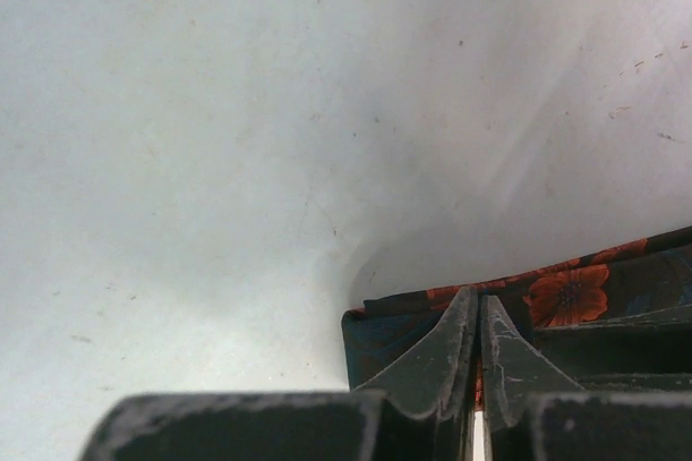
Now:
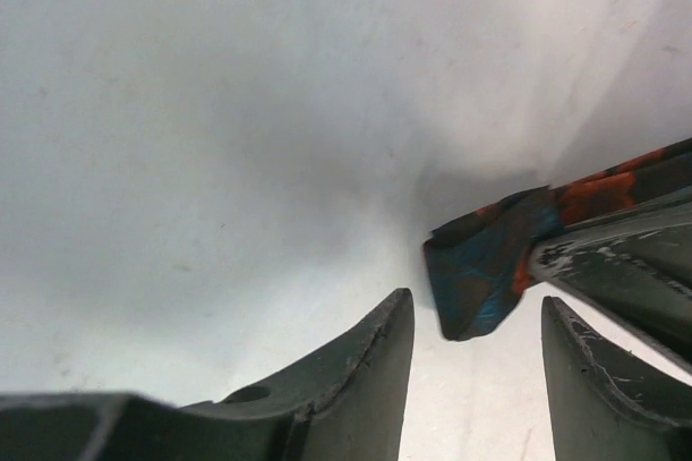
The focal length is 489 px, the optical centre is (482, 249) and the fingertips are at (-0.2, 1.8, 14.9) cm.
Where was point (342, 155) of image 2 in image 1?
[277, 230]
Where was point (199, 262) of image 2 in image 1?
[103, 333]
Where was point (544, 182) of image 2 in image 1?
[508, 270]
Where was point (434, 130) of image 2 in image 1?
[383, 209]
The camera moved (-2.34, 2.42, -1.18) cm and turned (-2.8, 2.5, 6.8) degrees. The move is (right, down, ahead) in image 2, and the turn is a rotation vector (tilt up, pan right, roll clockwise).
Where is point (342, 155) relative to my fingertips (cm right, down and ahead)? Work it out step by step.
In image 1: (277, 230)
Lens distortion: small
With the camera's turn undone = (277, 230) rotated by (2.8, -2.5, -6.8) degrees = (249, 232)
Disparity in x = 249 - 342 = -93 px
Pixels from centre = 249 - 482 = -233 px
Depth = (focal length × move right - pixels from centre × move ahead) / disparity = (489 × (-2.34) - (-233) × (-1.18)) / (-93) = (-1144.26 - 274.94) / (-93) = -1419.2 / (-93) = 15.3 cm
Right of the camera = (x - centre x) × depth / focal length = (342 - 482) × 15.3 / 489 = -4.4 cm
Down from the camera = (y - centre y) × depth / focal length = (155 - 249) × 15.3 / 489 = -2.9 cm
From the fingertips = (right, down, depth) - fingertips = (-4.4, -2.9, 15.3) - (-0.2, 1.8, 14.9) = (-4.2, -4.7, 0.4) cm
Between the fingers? no
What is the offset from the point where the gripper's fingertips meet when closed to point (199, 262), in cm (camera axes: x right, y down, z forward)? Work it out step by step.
In image 1: (103, 333)
Lens distortion: small
With the camera's turn undone = (103, 333) rotated by (2.8, -2.5, -6.8) degrees = (83, 358)
Disparity in x = 83 - 199 = -116 px
Pixels from centre = 83 - 482 = -399 px
Depth = (focal length × move right - pixels from centre × move ahead) / disparity = (489 × (-2.34) - (-399) × (-1.18)) / (-116) = (-1144.26 - 470.82) / (-116) = -1615.08 / (-116) = 13.9 cm
Right of the camera = (x - centre x) × depth / focal length = (199 - 482) × 13.9 / 489 = -8.0 cm
Down from the camera = (y - centre y) × depth / focal length = (262 - 249) × 13.9 / 489 = 0.4 cm
From the fingertips = (right, down, depth) - fingertips = (-8.0, 0.4, 13.9) - (-0.2, 1.8, 14.9) = (-7.8, -1.4, -1.0) cm
Between the fingers? no
